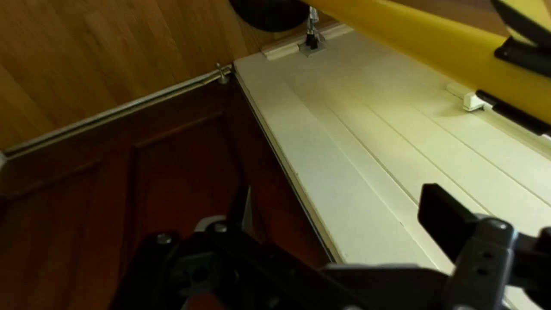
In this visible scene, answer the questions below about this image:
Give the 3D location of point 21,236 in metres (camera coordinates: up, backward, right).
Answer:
(-0.190, -0.758, -0.615)

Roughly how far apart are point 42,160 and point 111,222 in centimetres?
50.3

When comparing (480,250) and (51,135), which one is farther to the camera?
(51,135)

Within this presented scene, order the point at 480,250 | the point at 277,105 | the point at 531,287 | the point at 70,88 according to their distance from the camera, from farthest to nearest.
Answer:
the point at 70,88 → the point at 277,105 → the point at 531,287 → the point at 480,250

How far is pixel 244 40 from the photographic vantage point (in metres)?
1.122

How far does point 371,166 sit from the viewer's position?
613 mm

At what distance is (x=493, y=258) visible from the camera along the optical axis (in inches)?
3.56

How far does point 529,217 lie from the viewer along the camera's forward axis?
46.8 centimetres

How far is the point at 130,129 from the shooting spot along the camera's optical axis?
3.407ft

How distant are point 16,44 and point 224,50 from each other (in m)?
0.613

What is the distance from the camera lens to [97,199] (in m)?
0.794

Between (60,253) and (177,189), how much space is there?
0.893 ft

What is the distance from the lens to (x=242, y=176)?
29.44 inches

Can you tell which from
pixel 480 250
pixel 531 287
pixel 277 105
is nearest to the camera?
pixel 480 250

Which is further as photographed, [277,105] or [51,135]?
[51,135]

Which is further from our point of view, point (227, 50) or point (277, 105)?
point (227, 50)

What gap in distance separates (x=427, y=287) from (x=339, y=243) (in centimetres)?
43.4

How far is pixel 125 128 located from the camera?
3.443 feet

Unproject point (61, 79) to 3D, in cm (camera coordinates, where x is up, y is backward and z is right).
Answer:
(25.0, -102.1, -69.7)

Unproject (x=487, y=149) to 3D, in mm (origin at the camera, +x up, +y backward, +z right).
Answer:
(14, -576, 382)

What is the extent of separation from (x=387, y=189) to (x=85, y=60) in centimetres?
99.8

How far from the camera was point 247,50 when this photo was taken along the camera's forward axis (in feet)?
3.756

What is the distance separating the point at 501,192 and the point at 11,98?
52.29 inches
